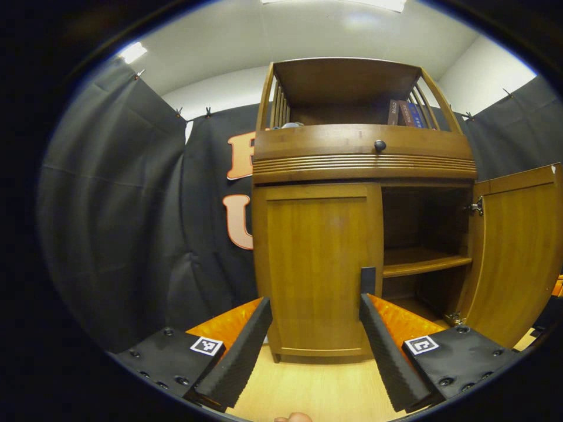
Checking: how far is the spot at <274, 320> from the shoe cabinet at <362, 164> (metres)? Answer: About 0.455 metres apart.
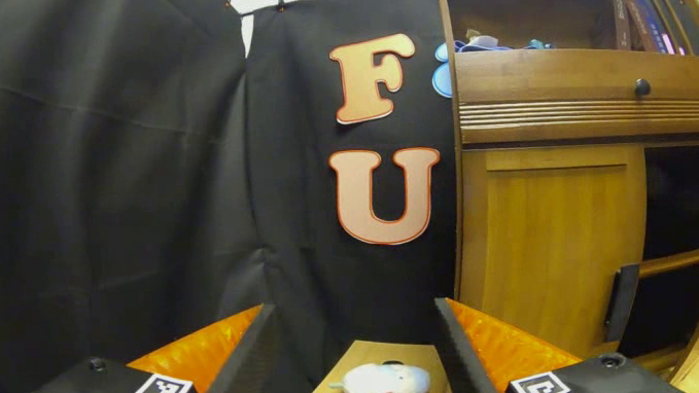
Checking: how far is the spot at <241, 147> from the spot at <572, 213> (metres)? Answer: About 0.933 metres apart.
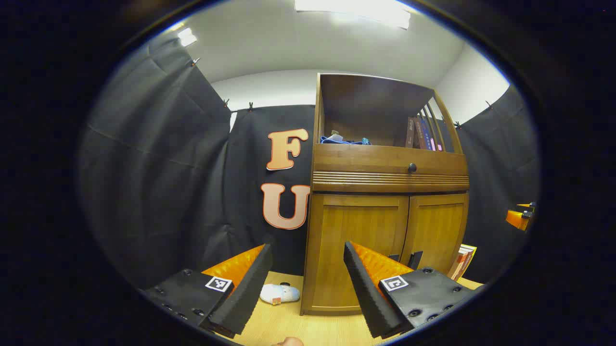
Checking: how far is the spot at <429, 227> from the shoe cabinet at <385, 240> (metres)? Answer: About 0.158 metres apart.
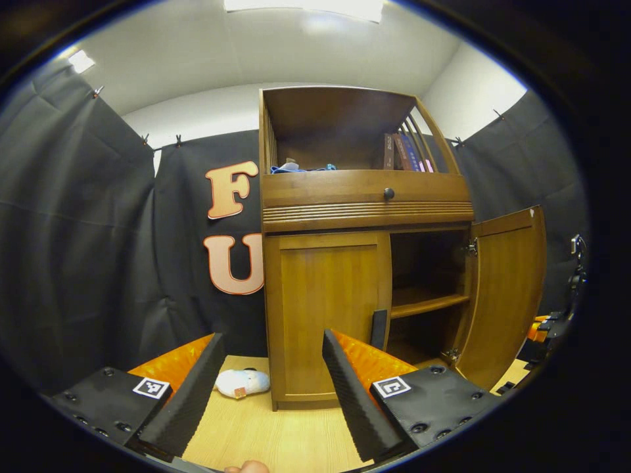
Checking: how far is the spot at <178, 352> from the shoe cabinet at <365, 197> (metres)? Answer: About 0.456 metres apart.
